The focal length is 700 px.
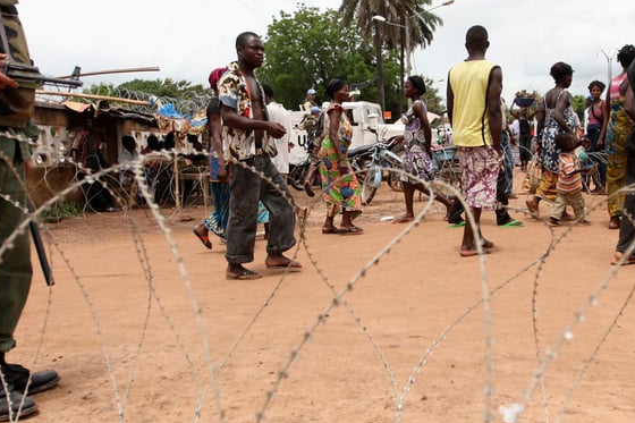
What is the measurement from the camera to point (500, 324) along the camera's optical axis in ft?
12.9

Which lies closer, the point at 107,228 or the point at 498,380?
the point at 498,380

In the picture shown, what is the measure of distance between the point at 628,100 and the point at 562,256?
148cm

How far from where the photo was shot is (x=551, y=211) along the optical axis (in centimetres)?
908

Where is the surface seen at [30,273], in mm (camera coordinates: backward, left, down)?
(-3097, 1227, 272)

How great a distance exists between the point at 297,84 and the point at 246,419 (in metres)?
42.5

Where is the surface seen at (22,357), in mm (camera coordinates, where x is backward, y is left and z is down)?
(-3870, 1580, 793)

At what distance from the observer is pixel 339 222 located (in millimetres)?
9426

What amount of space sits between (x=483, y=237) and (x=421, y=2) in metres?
38.5

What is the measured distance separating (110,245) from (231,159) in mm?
4634

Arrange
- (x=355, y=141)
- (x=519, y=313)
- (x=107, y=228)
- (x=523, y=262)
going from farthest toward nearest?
(x=355, y=141) > (x=107, y=228) > (x=523, y=262) > (x=519, y=313)

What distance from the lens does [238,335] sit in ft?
13.5

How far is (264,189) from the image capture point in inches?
235

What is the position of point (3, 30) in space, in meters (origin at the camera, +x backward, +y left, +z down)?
(-3.03, 1.29, -0.75)

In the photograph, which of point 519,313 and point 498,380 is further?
point 519,313

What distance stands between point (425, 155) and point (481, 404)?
6.34 metres

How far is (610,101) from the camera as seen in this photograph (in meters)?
7.57

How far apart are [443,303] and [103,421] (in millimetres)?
2539

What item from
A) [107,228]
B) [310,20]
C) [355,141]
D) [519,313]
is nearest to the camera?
[519,313]

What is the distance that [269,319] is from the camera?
14.4 feet

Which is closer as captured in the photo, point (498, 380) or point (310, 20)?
point (498, 380)

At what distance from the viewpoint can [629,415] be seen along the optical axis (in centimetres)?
252

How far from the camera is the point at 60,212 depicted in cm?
1237
